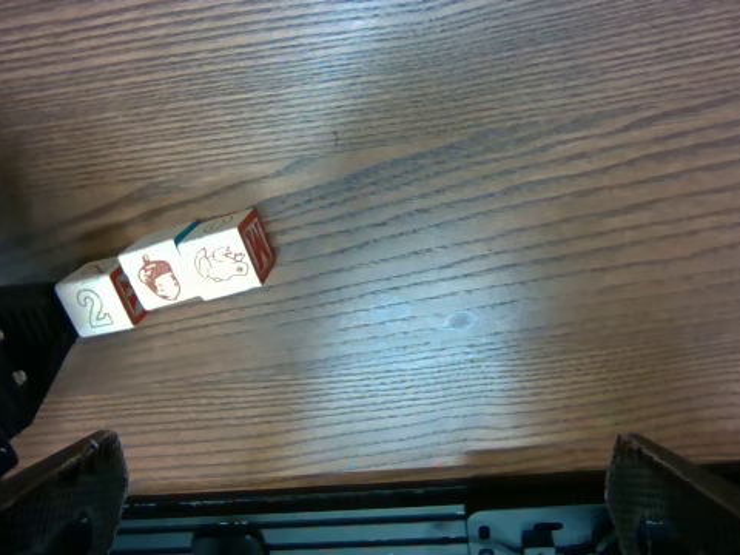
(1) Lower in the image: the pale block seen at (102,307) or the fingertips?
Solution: The fingertips are lower in the image.
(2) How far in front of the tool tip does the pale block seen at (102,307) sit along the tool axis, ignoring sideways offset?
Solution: Around 13.8 cm forward.
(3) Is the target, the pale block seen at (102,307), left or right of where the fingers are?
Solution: Should be left.
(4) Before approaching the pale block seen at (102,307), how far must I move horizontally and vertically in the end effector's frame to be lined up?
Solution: You'd move 12.6 cm left and 4.2 cm down.
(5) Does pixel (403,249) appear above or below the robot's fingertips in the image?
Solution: Pixel (403,249) appears above the robot's fingertips in the image.
